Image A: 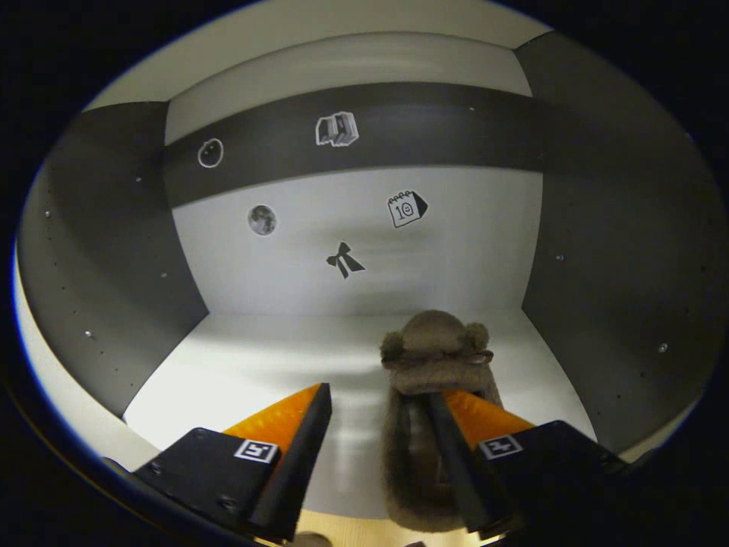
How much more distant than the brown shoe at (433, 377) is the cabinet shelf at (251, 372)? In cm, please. 11.2
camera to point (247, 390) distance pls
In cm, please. 21.1
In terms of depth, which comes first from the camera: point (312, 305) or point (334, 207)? point (334, 207)
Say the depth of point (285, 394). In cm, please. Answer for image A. 20.9
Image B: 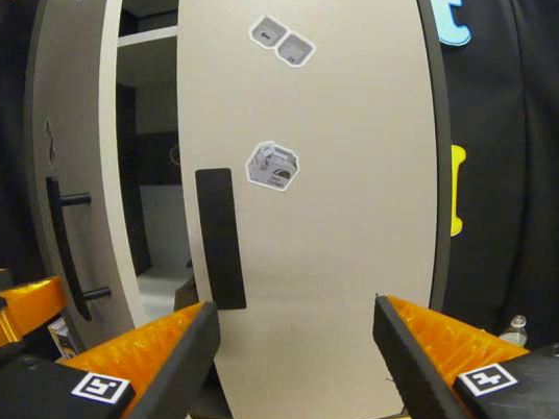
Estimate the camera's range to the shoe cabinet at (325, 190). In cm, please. 32.3
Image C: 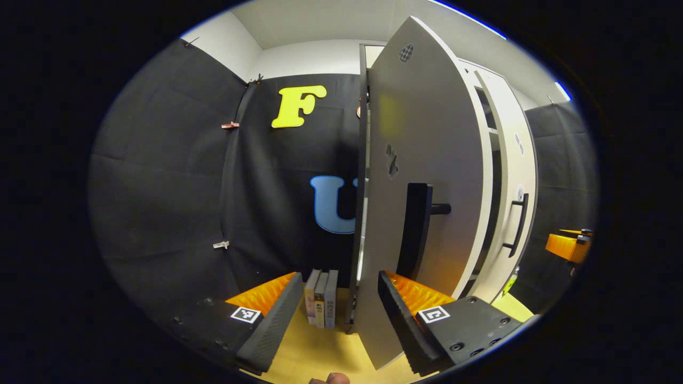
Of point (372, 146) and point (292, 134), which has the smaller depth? point (372, 146)
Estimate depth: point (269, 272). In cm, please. 83.1
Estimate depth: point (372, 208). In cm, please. 34.5
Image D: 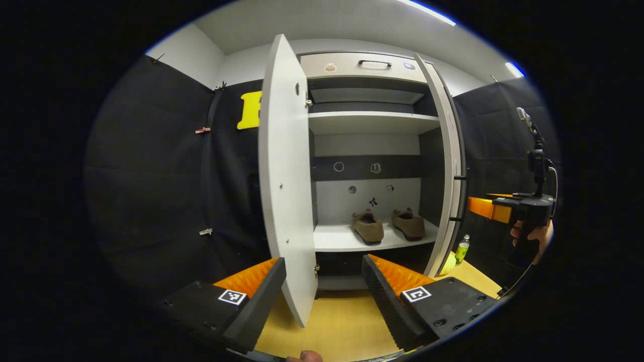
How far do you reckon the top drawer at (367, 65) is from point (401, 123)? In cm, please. 27.0
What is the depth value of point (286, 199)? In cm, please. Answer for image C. 86.0
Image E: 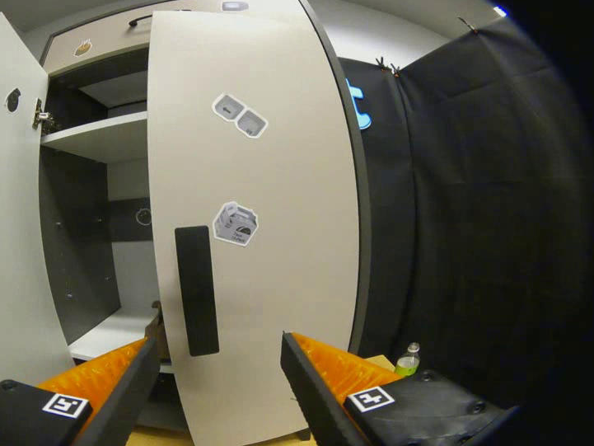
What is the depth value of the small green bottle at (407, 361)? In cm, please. 58.8
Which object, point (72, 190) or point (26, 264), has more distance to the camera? point (72, 190)
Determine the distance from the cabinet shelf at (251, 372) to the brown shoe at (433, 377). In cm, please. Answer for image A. 21.4
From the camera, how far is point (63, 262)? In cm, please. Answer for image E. 33.9
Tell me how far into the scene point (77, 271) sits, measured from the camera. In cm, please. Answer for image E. 38.8
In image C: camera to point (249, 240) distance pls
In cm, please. 81.0
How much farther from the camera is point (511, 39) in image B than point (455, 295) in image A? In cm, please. 53.7
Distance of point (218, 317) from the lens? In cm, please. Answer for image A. 35.1
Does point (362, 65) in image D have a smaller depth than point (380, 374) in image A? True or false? false
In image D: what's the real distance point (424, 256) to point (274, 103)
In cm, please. 78.4
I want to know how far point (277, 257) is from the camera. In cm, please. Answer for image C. 84.7
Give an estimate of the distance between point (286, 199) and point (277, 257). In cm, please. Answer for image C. 37.7
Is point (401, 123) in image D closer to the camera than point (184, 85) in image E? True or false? false
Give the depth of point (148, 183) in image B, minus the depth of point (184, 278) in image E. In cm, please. 40.0
